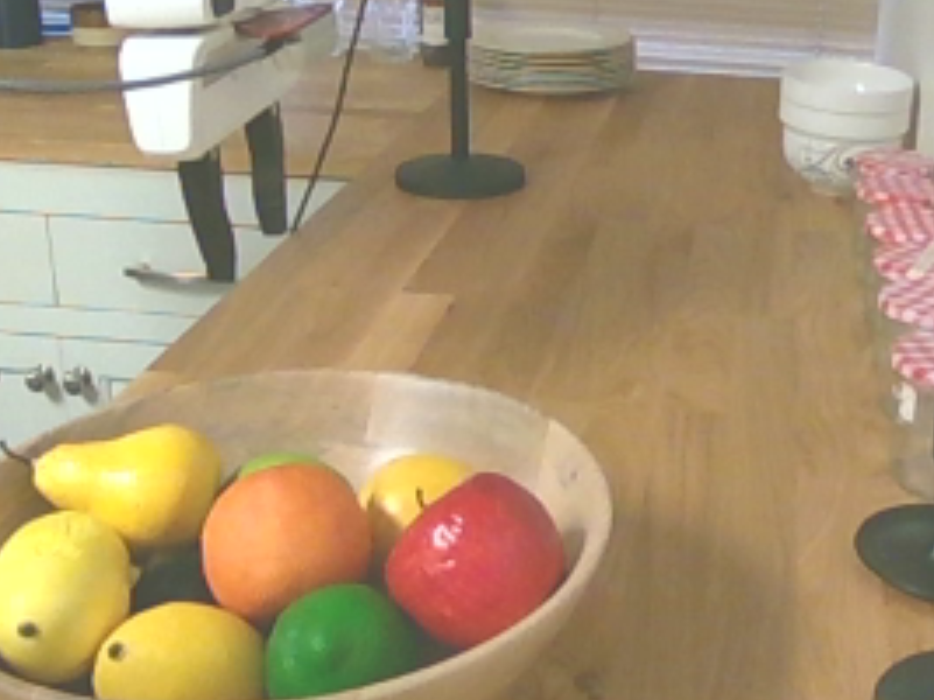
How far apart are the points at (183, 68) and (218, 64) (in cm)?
5.9
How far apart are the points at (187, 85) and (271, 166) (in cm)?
16.4
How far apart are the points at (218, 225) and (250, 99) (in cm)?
8.7
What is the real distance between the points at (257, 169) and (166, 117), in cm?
15.9
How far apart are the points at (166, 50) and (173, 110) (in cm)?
3.5
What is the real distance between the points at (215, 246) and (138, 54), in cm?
14.4
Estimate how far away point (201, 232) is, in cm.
88.4
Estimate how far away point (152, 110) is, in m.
0.808
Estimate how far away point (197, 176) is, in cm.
86.3
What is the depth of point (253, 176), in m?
0.968
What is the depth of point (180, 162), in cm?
85.6
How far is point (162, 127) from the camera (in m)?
0.811
